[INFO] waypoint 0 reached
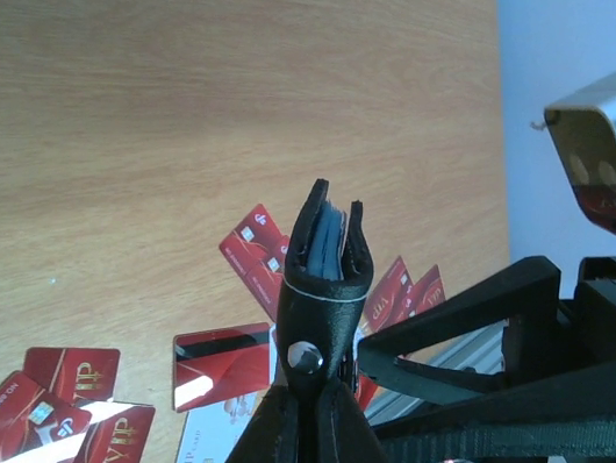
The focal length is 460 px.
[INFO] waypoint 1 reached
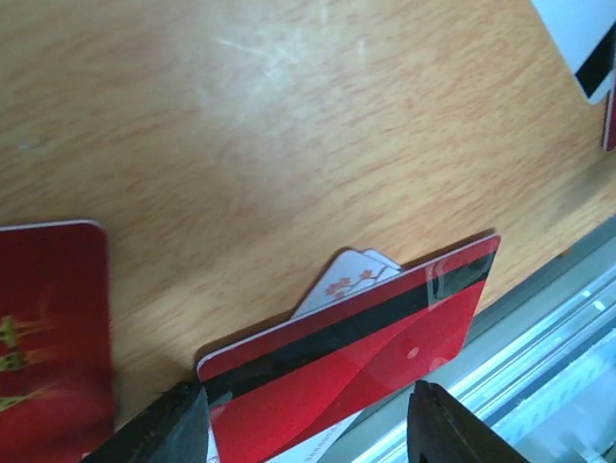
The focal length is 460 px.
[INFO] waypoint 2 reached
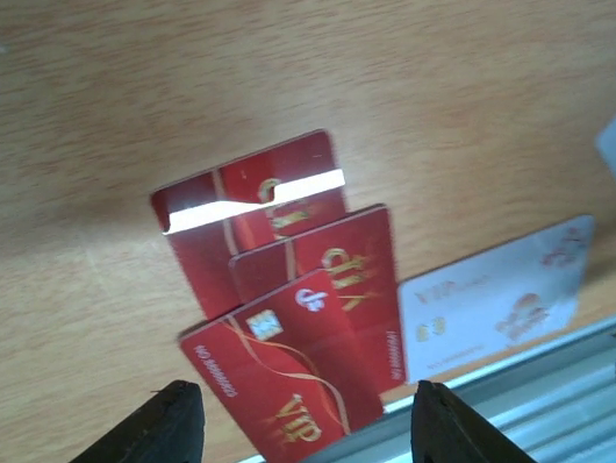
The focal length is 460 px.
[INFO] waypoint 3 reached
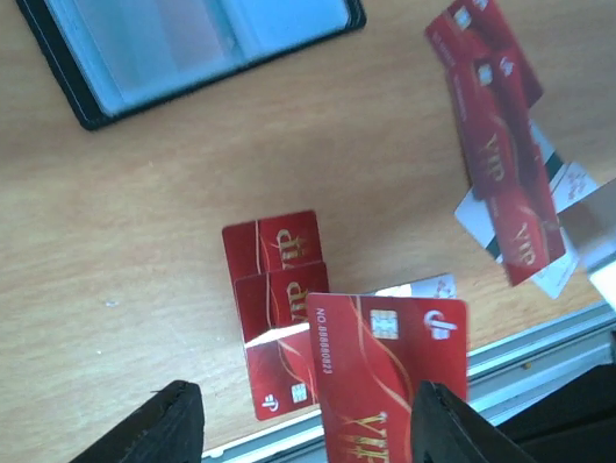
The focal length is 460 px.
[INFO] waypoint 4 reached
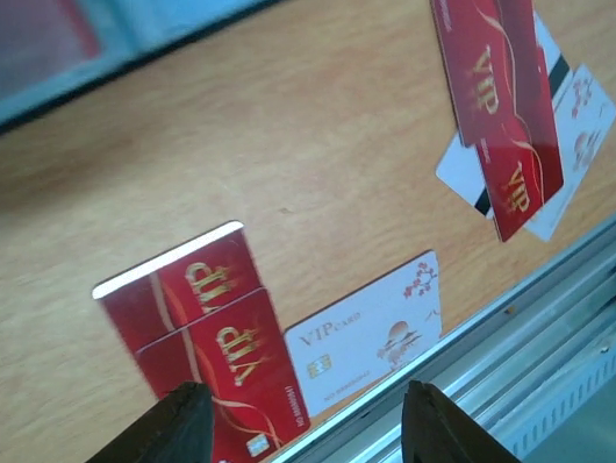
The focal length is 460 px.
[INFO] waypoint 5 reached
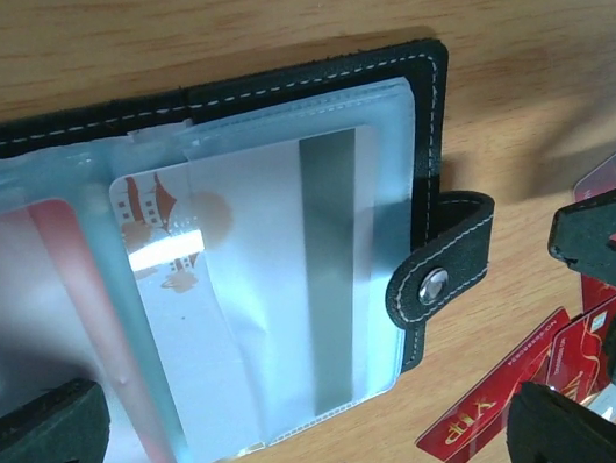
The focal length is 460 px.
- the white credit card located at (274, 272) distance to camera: 10.0 centimetres
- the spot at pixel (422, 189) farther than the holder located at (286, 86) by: 2.5 centimetres
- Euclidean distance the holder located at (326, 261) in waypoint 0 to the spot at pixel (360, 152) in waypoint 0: 37.3 centimetres
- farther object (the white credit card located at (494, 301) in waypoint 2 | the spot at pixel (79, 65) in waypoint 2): the white credit card located at (494, 301) in waypoint 2
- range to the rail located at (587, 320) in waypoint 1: 20.9 centimetres
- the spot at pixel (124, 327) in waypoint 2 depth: 13.6 centimetres
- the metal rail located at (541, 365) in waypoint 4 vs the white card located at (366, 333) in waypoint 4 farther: the metal rail
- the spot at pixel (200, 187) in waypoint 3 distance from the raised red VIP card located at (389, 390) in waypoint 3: 13.7 centimetres
